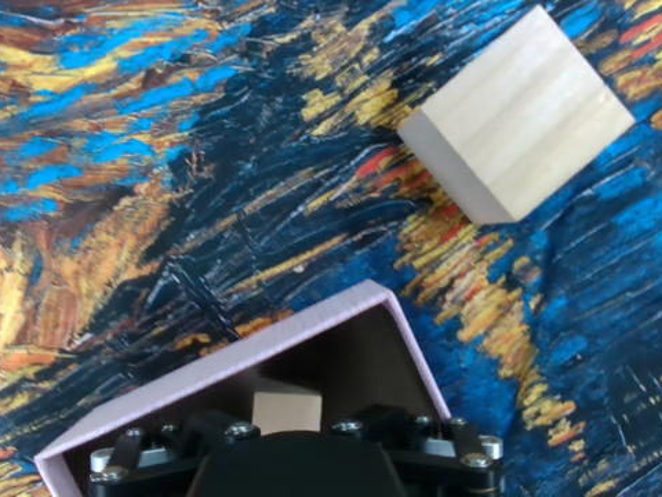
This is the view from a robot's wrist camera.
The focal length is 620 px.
- how far is the surface at column 556, row 202 from the surface at column 338, row 332 in real life
Report lengths in centimetres.
- 12.0cm
- How far is the surface at column 75, row 182 from where the picture was taken (centimetres)?
- 28.8cm
- How far from the camera would you say the surface at column 402, row 195 is (centimetres)?
- 29.7cm
- Give the depth of the surface at column 244, row 55 relative to the camera. Report lengths in centimetres.
- 29.5cm
- I need to know: is the surface at column 338, row 332 nearer the camera than the surface at column 490, row 79 is?
- no
- Tell me the distance from the viewpoint to the surface at column 268, row 314. Report lengths in centimetres.
- 29.8cm
